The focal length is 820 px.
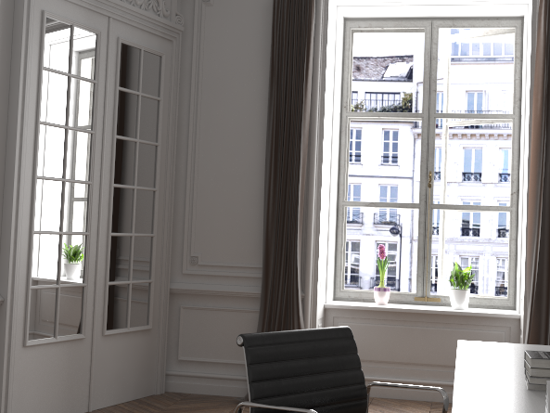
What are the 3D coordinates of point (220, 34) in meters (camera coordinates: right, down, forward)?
(-0.42, -1.31, 6.29)

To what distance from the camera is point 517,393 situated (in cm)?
258

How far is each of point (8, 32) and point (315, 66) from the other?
2193 mm

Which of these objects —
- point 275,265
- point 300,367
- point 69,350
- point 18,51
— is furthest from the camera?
point 275,265

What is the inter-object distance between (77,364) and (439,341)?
263cm

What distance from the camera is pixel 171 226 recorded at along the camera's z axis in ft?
20.3

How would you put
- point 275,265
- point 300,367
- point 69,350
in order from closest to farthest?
point 300,367
point 69,350
point 275,265

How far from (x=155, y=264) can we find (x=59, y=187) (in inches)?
44.4

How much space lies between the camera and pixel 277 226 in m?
6.04

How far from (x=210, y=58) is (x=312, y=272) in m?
1.82

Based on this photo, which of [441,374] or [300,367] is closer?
[300,367]

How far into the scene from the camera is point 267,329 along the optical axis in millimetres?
5995

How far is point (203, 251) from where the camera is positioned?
6.25m

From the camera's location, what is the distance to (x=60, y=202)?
17.2 ft

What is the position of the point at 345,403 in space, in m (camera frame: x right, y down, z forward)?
(0.23, 0.63, 2.65)

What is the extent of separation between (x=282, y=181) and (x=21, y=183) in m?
1.91

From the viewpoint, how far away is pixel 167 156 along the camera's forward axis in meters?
6.16

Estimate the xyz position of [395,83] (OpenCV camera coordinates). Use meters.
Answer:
(1.41, -1.43, 9.49)

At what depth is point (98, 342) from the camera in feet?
18.3

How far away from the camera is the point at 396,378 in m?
6.23

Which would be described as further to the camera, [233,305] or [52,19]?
[233,305]

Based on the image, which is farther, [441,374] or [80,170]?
[441,374]

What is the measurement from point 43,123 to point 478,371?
320 cm
